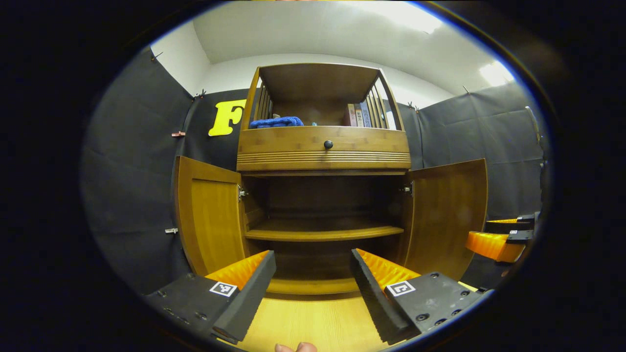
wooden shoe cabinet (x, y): (323,151)
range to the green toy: Can't see any green toy
